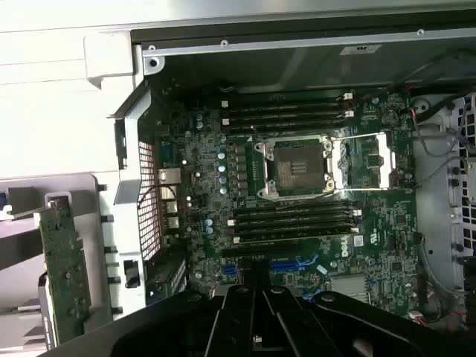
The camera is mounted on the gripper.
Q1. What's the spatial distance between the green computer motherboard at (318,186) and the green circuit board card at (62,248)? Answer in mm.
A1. Somewhere around 294mm.

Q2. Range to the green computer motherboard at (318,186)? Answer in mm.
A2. Looks like 351mm.

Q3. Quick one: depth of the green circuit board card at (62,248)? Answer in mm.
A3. About 310mm from the camera.

